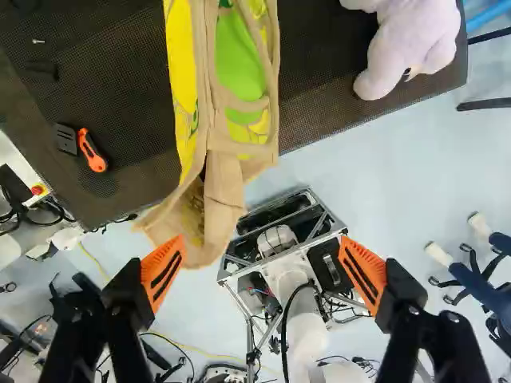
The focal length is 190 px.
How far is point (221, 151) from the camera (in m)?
0.202
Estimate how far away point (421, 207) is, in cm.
132.0
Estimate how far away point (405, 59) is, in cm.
33.7
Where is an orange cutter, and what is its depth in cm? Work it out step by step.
Pixel: (93, 152)
Endpoints: (79, 132), (102, 171)
Size in the image = sqrt((102 - 79)^2 + (171 - 132)^2) = 45 px
True size: about 9.9 cm
Depth = focal length * true size / size in the image = 190 * 9.9 / 45 = 41.8 cm
